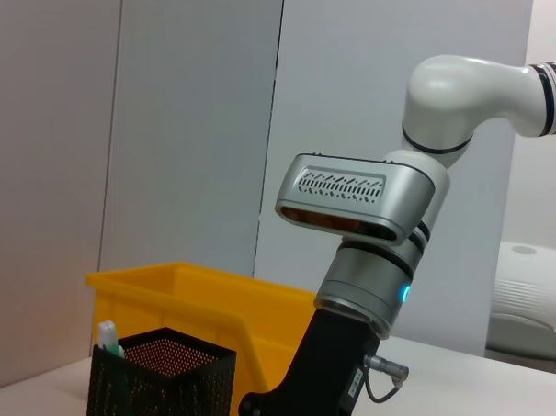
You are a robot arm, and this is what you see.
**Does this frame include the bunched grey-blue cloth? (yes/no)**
no

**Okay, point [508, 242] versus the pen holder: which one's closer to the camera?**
the pen holder

